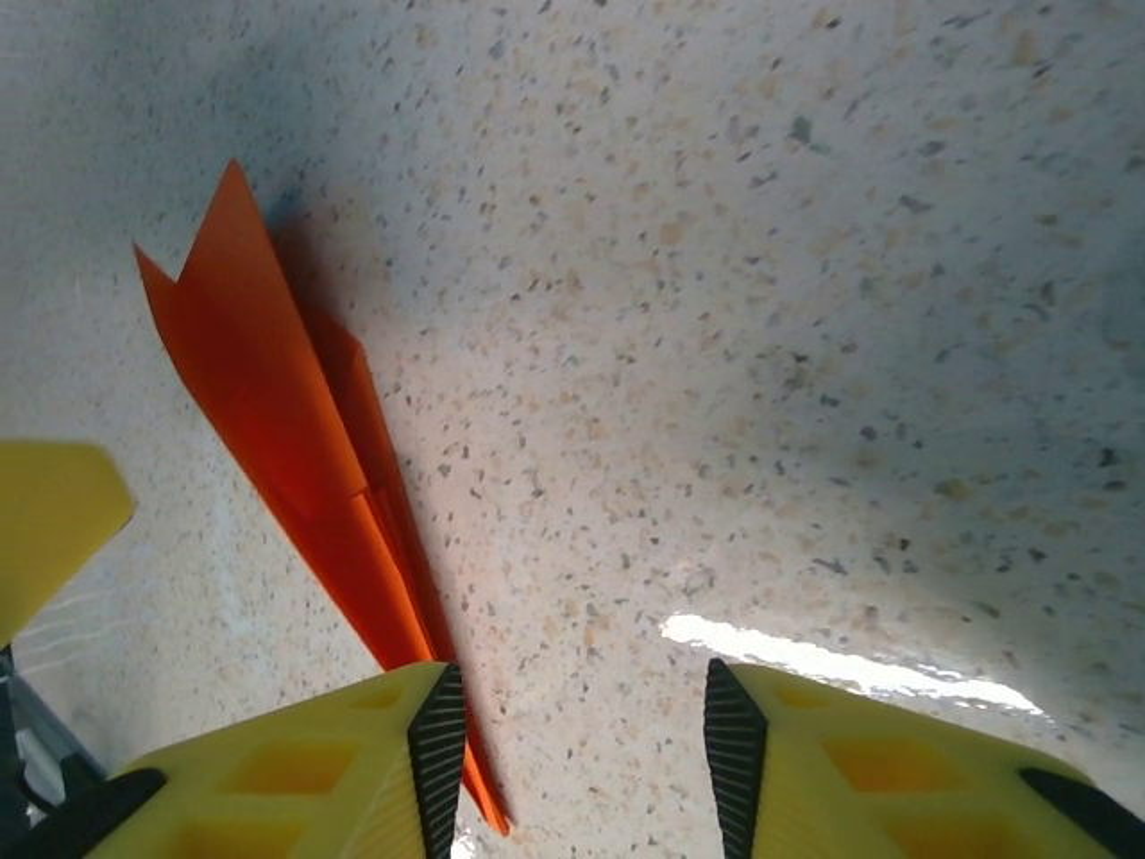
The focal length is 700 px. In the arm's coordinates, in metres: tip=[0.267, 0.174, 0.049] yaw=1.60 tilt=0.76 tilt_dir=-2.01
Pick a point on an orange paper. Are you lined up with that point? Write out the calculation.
Orange paper: at (276, 374)
Where the gripper would land if lowered vertically: (740, 601)
Error right in the picture ≈ -0.141 m
Error up in the picture ≈ 0.037 m
Picture right, in the arm's axes = (cos(yaw), sin(yaw)) = (cos(1.60), sin(1.60)) = (-0.029, 1.000)
Picture up, in the arm's axes = (-sin(yaw), cos(yaw)) = (-1.000, -0.029)
Move = error right × picture right + error up × picture up = -0.141 × (-0.029, 1.000) + 0.037 × (-1.000, -0.029) = (-0.033, -0.142) m
Target = tip + move = (0.267, 0.174) + (-0.033, -0.142) = (0.234, 0.032) m
Distance to move = √((-0.033)² + (-0.142)²) = 0.146 m
Lined up (within 0.02 m)? 0.146 ≥ 0.02, so no
